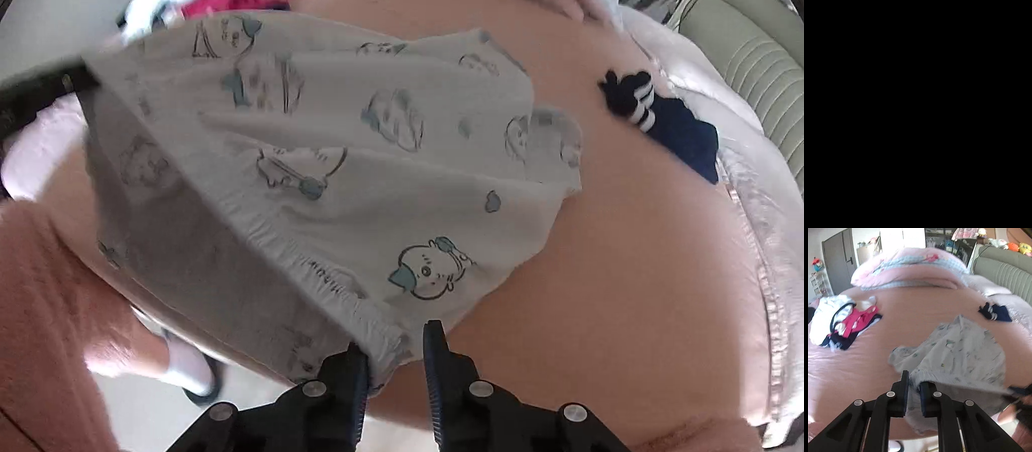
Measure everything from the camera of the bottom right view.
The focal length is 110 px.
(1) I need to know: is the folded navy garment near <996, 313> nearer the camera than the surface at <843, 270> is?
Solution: yep
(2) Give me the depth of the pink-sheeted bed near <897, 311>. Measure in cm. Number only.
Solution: 44.0
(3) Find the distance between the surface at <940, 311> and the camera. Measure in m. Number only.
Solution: 0.429
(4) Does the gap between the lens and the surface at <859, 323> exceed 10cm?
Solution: yep
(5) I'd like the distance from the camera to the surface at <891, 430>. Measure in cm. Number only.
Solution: 14.0
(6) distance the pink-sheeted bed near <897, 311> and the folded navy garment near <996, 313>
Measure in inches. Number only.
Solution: 18.0
